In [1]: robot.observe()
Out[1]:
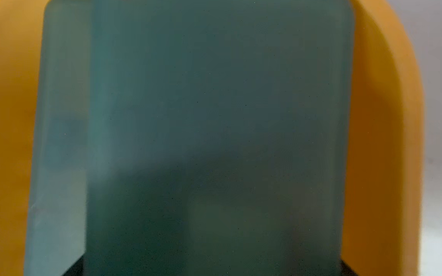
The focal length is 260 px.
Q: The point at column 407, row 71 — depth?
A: Depth: 7.5cm.
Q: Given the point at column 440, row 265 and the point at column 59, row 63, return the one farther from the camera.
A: It's the point at column 440, row 265.
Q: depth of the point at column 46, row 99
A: 9.0cm or so.
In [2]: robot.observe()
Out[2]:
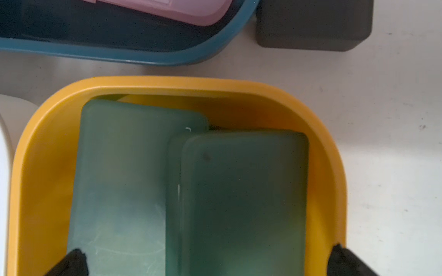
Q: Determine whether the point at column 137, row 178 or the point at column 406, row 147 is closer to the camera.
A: Closer: the point at column 137, row 178
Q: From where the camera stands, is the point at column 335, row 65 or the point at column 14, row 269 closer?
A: The point at column 14, row 269 is closest.
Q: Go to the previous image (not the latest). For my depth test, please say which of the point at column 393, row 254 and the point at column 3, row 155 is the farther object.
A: The point at column 3, row 155 is more distant.
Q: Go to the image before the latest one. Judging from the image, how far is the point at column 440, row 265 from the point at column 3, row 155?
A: Estimated: 21.4cm.
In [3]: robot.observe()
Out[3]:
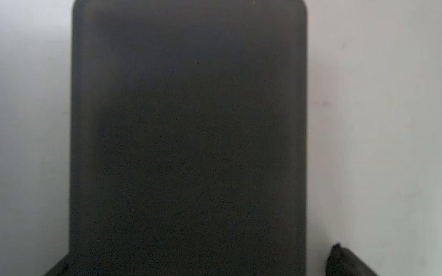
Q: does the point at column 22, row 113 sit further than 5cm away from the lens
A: yes
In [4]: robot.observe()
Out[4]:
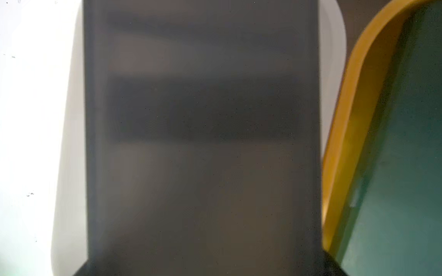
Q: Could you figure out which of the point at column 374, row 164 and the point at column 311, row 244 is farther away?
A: the point at column 374, row 164
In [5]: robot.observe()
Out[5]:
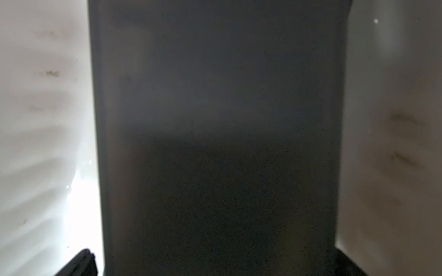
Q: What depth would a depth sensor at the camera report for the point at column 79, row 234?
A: It's roughly 13.5cm from the lens.
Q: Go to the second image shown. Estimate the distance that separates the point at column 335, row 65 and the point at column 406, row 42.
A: I'd say 5.0cm.
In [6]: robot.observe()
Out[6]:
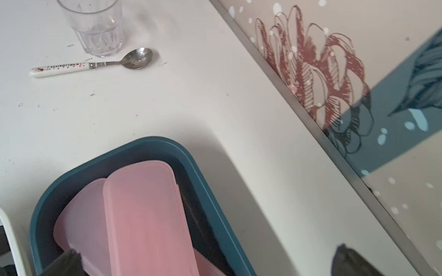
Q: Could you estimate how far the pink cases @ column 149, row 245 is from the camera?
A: Maybe 25.7cm.
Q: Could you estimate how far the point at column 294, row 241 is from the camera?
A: Roughly 34.3cm.
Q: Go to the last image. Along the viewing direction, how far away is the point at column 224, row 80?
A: 42.2cm from the camera.
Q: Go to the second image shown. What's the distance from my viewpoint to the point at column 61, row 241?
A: 15.0cm from the camera.
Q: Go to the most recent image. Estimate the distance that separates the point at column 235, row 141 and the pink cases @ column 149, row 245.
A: Looks like 18.0cm.
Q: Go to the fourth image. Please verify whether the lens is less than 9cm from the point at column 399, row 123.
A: no
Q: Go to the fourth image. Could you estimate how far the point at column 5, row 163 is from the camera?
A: The camera is 26.1cm from the point at column 5, row 163.
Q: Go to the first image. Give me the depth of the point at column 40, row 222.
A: Its depth is about 9.3cm.
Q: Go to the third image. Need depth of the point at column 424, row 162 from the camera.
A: Looks like 10.3cm.
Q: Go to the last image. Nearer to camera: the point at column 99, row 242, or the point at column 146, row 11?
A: The closer one is the point at column 99, row 242.
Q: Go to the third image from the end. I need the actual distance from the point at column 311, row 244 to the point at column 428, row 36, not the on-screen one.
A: My estimate is 11.6cm.
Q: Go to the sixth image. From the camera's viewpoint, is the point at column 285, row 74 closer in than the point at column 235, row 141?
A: no
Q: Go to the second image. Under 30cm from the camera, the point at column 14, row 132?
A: yes
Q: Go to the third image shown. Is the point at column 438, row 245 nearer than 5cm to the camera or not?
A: no
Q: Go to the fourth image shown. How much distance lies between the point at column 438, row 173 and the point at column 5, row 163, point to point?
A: Best guess: 35.6cm.
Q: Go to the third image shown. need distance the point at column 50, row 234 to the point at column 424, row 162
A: They're about 14.3cm apart.
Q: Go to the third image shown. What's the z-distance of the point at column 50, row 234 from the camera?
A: 9.7cm from the camera.
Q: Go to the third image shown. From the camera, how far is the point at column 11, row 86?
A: Approximately 9.0cm.
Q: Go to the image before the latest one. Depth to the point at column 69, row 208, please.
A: That's 13.3cm.
